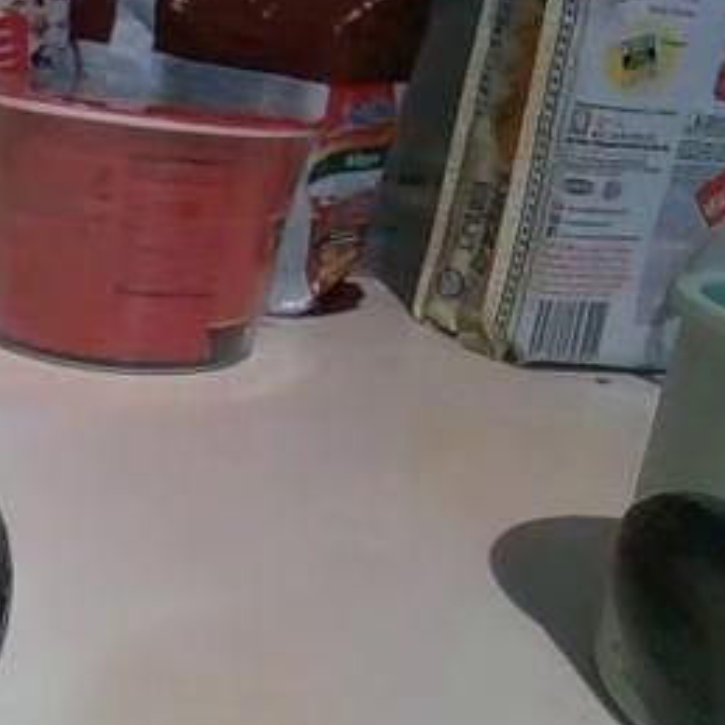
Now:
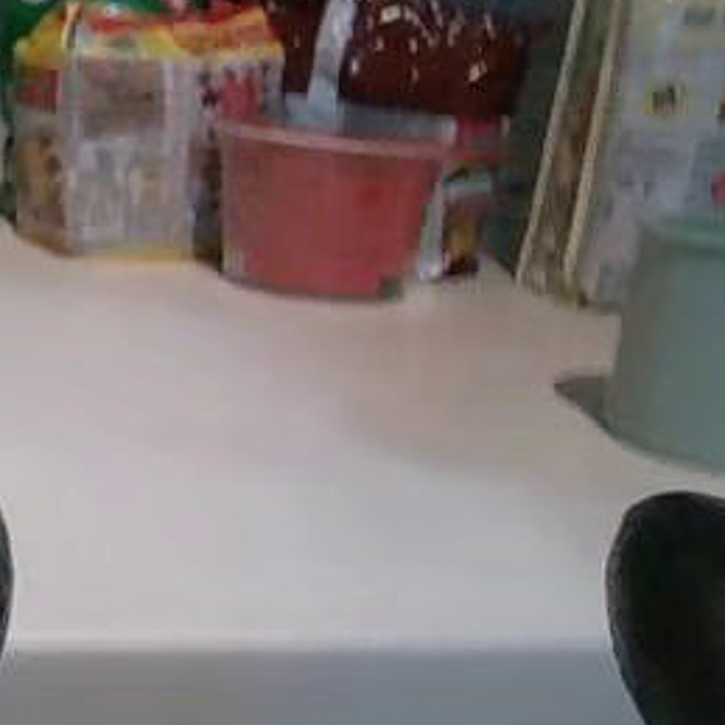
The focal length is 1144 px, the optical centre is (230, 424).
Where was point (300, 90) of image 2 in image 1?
[100, 36]
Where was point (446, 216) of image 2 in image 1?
[313, 227]
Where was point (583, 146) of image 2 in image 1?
[515, 128]
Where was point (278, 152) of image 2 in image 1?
[32, 130]
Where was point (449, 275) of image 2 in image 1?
[317, 313]
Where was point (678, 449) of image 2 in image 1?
out of view
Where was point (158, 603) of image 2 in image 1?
out of view
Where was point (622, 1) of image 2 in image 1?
out of view
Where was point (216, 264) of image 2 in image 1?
out of view
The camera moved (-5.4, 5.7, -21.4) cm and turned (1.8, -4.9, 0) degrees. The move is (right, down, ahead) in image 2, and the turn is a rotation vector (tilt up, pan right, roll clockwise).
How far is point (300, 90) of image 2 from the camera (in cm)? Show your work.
In image 1: (100, 36)
Lens distortion: small
Without the rotation = (100, 36) rotated by (-1.8, 4.9, 0) degrees = (199, 78)
Disparity in x = 199 - 300 = -101 px
Pixels from centre = 199 - 230 = -31 px
Depth = (focal length * move right - pixels from centre * move ahead) / disparity = (1144 * (-5.4) - (-31) * (-21.4)) / (-101) = (-6177.6 - 663.4) / (-101) = -6841 / (-101) = 67.7 cm
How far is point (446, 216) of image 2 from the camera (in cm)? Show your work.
In image 1: (313, 227)
Lens distortion: small
Without the rotation = (313, 227) rotated by (-1.8, 4.9, 0) degrees = (412, 262)
Disparity in y = 262 - 216 = 46 px
Pixels from centre = 262 - 424 = -162 px
Depth = (focal length * move down - pixels from centre * move ahead) / disparity = (1144 * 5.7 - (-162) * (-21.4)) / 46 = (6520.8 - 3466.8) / 46 = 3054 / 46 = 66.4 cm
